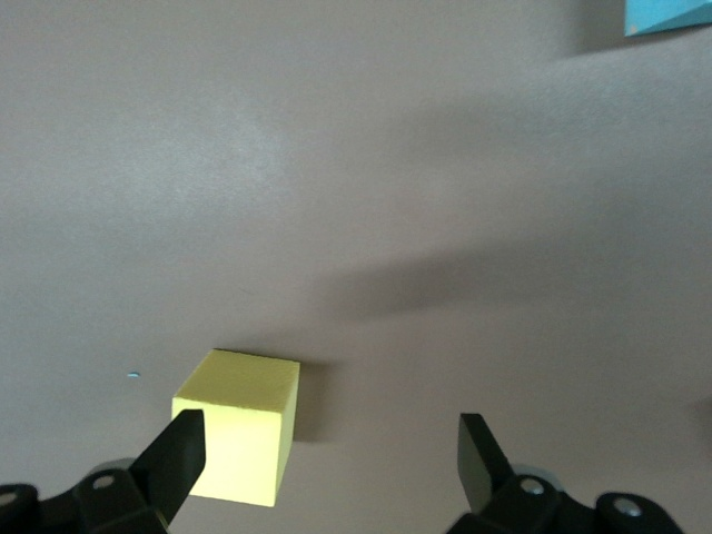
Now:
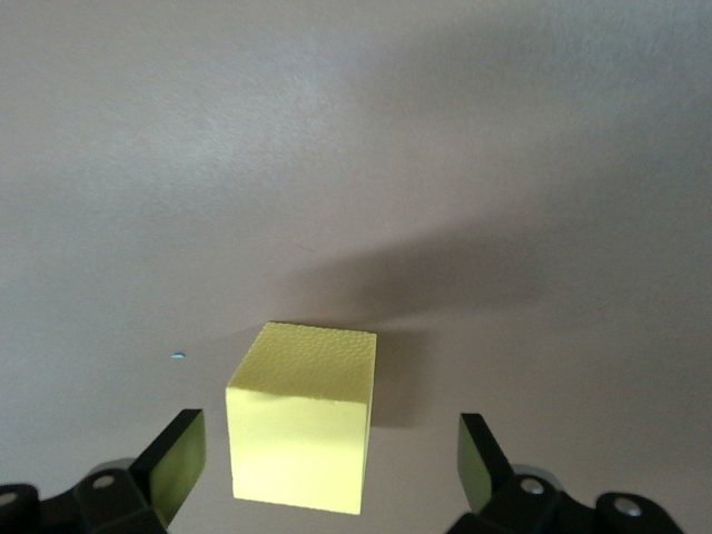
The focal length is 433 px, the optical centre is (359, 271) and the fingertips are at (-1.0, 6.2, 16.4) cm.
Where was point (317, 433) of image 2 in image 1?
[243, 436]
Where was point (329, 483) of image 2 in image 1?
[249, 479]
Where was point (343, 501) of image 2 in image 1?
[260, 495]
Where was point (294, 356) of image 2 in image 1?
[230, 375]
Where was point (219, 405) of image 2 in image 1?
[165, 418]
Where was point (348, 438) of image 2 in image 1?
[267, 442]
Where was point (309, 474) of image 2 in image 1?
[235, 471]
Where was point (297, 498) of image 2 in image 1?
[223, 492]
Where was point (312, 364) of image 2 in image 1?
[243, 383]
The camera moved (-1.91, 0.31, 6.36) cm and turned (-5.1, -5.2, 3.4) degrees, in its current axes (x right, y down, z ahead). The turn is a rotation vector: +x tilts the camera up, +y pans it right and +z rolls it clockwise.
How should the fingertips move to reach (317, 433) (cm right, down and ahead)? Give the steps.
In image 1: (243, 436)
Lens distortion: small
Without the rotation = (243, 436) rotated by (5.1, 5.2, -3.4) degrees = (295, 396)
Disparity in y = 396 − 433 = -37 px
Pixels from centre = 396 − 271 = 125 px
Depth = (focal length × move down − pixels from centre × move ahead) / disparity = (433 × 0.31 − 125 × 6.36) / (-37) = (134.23 − 795) / (-37) = -660.77 / (-37) = 17.9 cm
Right of the camera = (x − centre x) × depth / focal length = (317 − 359) × 17.9 / 433 = -1.7 cm
Down from the camera = (y − centre y) × depth / focal length = (433 − 271) × 17.9 / 433 = 6.7 cm
From the fingertips = (right, down, depth) − fingertips = (-1.7, 6.7, 17.9) − (-1.0, 6.2, 16.4) = (-0.7, 0.5, 1.5) cm
Would the fingertips close on that exact spot? maybe
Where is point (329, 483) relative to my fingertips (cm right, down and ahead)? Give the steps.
In image 1: (249, 479)
Lens distortion: small
Without the rotation = (249, 479) rotated by (5.1, 5.2, -3.4) degrees = (304, 435)
Disparity in y = 435 − 483 = -48 px
Pixels from centre = 435 − 271 = 164 px
Depth = (focal length × move down − pixels from centre × move ahead) / disparity = (433 × 0.31 − 164 × 6.36) / (-48) = (134.23 − 1043.04) / (-48) = -908.81 / (-48) = 18.9 cm
Right of the camera = (x − centre x) × depth / focal length = (329 − 359) × 18.9 / 433 = -1.3 cm
Down from the camera = (y − centre y) × depth / focal length = (483 − 271) × 18.9 / 433 = 9.3 cm
From the fingertips = (right, down, depth) − fingertips = (-1.3, 9.3, 18.9) − (-1.0, 6.2, 16.4) = (-0.3, 3.1, 2.5) cm
Would the fingertips close on that exact spot? no
